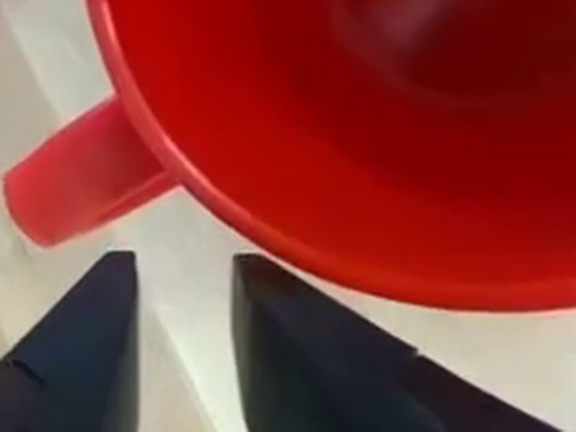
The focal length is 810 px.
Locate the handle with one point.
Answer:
(75, 177)

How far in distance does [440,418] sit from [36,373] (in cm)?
3.4

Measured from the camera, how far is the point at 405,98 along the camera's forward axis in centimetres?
16.4

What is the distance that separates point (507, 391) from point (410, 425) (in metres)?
0.121

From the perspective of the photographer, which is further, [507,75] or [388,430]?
[507,75]

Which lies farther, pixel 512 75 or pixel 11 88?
pixel 11 88

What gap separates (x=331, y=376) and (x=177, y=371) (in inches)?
5.08

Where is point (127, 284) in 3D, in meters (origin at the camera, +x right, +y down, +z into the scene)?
(-0.019, 0.008, 0.092)

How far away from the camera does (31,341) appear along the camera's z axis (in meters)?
0.076

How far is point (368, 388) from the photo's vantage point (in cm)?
7.4

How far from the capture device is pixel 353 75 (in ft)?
0.525

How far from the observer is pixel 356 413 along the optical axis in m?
0.071

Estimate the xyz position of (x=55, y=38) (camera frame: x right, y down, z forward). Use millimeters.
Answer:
(-57, -44, 190)

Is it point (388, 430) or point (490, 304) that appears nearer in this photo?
point (388, 430)

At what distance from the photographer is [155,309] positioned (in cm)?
19.8

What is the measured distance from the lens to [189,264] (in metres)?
0.194

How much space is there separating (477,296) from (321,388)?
2.1cm

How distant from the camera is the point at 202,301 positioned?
0.639 feet
